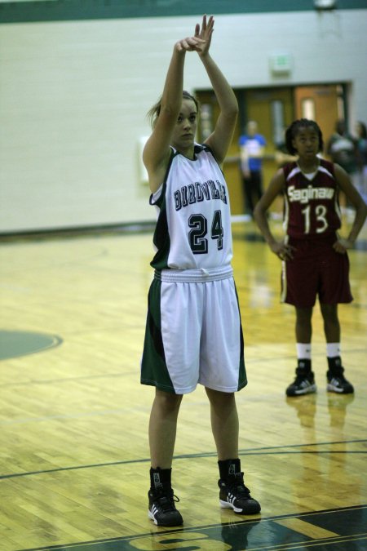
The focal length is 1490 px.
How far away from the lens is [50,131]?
26.5 metres

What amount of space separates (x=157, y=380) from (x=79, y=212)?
21.7m

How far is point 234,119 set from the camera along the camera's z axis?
218 inches

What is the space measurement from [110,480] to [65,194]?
20.7m

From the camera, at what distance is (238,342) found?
5469mm

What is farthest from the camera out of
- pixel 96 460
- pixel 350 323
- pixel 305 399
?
pixel 350 323

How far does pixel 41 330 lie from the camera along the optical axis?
492 inches

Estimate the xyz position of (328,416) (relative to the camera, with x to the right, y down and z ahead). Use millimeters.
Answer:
(743, 724, 7634)

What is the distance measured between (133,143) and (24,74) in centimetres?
252

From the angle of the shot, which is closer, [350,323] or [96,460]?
[96,460]

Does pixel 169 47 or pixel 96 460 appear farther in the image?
pixel 169 47

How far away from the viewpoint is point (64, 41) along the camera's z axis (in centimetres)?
2624

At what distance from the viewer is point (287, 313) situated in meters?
12.8

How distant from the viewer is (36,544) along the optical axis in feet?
16.7

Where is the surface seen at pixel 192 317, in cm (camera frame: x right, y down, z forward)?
(3, 15, 534)

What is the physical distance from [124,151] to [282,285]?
18773 mm

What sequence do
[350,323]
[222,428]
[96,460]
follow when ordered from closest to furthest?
[222,428] < [96,460] < [350,323]

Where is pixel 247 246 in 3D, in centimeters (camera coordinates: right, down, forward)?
(91, -41, 2126)

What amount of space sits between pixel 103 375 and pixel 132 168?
58.6 ft

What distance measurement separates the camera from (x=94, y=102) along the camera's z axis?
2672cm

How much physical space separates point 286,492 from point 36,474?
1.23 meters

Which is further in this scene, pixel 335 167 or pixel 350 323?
pixel 350 323

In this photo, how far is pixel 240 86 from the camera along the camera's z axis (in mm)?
27950
